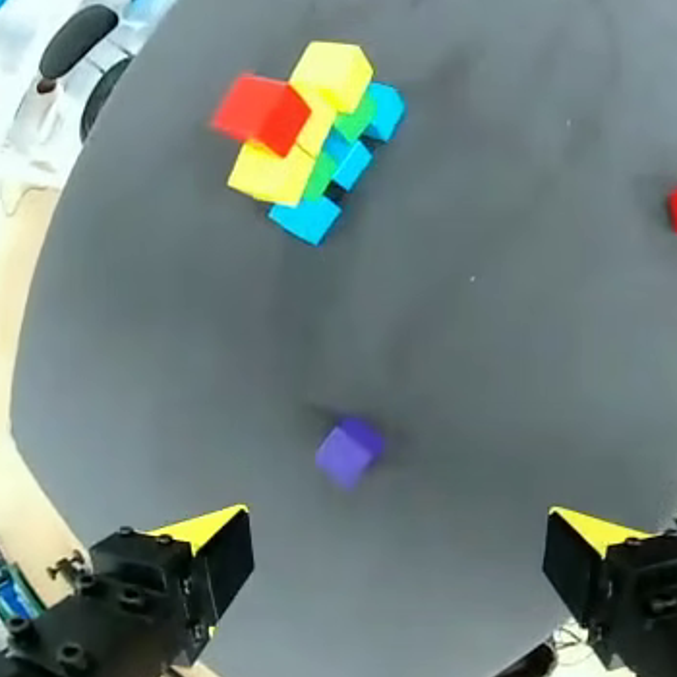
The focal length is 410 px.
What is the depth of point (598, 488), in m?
0.244
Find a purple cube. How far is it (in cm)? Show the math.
Location: (349, 451)
Edge pixels: (327, 432), (368, 467)
Size in the image = sqrt((368 - 327)^2 + (467 - 432)^2) = 54 px
True size: about 3.4 cm
Depth = focal length * true size / size in the image = 410 * 3.4 / 54 = 25.8 cm
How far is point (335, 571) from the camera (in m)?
0.299
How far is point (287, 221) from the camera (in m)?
0.240
